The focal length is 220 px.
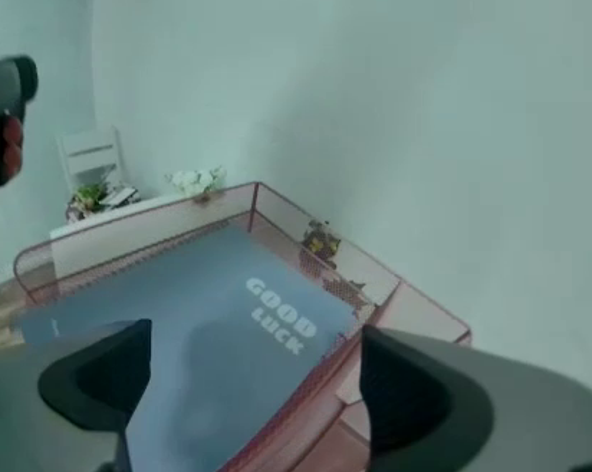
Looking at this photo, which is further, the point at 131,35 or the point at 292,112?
the point at 131,35

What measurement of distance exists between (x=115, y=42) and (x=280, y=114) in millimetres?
1080

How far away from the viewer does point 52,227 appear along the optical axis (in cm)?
87.8

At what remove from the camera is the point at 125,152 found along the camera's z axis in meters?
0.973

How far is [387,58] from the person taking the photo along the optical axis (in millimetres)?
313

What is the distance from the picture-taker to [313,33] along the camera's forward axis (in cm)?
35.2

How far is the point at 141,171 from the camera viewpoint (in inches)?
37.25

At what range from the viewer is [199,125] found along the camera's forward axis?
2.067ft

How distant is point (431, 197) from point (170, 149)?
89.2 centimetres

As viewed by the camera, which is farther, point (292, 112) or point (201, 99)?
point (201, 99)

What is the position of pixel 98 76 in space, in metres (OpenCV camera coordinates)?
(-1.001, -0.854, 0.671)

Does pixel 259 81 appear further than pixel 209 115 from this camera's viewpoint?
No

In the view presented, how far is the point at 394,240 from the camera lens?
44.5 centimetres

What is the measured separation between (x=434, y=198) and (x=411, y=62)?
0.238 metres

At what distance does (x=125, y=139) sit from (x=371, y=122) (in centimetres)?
126.8

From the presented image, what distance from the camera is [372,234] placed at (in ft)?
1.534

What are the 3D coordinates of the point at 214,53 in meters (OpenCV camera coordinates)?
(-0.217, -0.544, 0.489)

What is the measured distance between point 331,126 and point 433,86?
0.207 m

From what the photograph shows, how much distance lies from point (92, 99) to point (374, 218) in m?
1.549

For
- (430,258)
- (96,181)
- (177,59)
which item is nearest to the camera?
(430,258)

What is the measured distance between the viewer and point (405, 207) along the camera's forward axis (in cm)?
40.5

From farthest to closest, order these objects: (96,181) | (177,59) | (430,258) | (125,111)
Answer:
(96,181), (125,111), (177,59), (430,258)

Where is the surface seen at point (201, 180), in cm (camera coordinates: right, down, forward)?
(-29.1, -17.6, 62.0)
